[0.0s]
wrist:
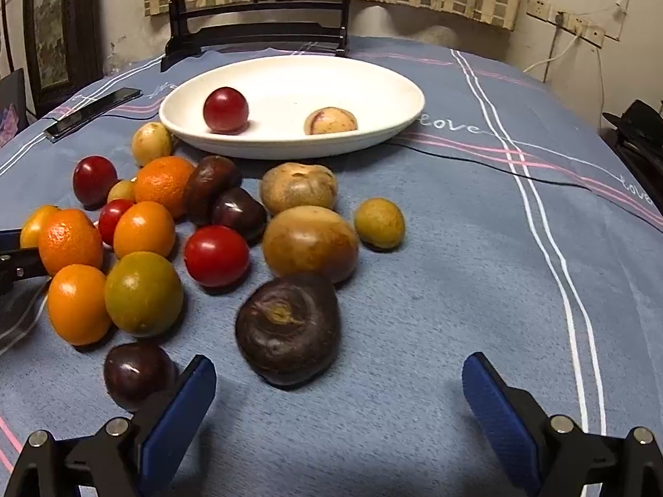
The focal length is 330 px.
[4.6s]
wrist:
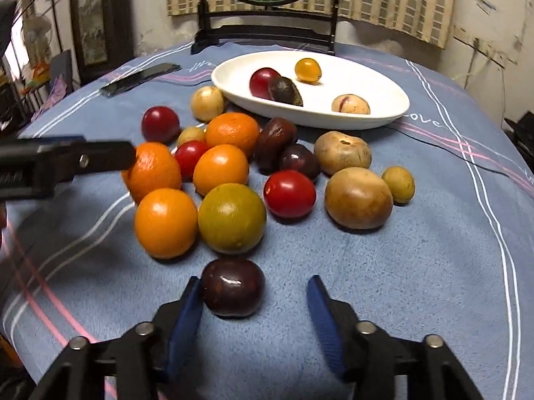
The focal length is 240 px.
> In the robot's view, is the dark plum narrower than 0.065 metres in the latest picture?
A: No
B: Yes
B
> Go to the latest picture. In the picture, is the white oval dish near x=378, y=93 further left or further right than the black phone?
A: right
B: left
A
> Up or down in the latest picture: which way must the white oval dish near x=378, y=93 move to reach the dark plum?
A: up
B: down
B
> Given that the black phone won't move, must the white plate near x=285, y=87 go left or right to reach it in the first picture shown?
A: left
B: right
A
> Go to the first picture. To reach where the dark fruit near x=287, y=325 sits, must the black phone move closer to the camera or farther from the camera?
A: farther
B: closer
B
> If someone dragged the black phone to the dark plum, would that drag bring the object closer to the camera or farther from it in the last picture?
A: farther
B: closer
B
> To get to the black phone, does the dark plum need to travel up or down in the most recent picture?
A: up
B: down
A
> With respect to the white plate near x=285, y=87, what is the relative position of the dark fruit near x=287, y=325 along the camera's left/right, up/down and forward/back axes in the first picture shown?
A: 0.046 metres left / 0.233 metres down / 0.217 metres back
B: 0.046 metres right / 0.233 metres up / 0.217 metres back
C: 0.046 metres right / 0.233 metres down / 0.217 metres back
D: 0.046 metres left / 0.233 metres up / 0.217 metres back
C
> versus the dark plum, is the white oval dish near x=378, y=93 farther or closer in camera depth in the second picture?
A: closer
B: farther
B
